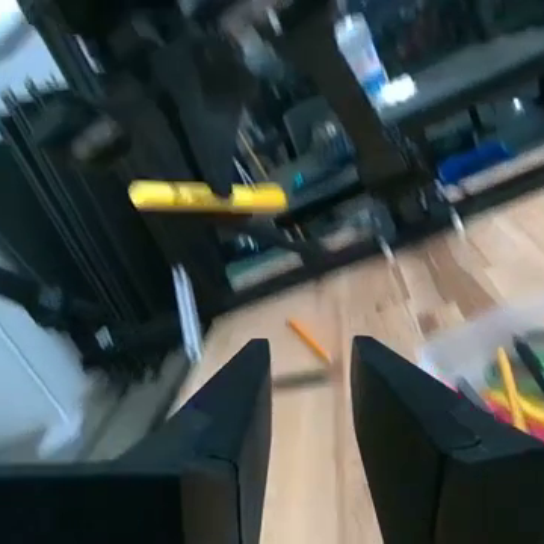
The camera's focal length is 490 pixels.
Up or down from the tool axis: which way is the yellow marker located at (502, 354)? down
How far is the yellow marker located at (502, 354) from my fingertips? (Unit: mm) 338
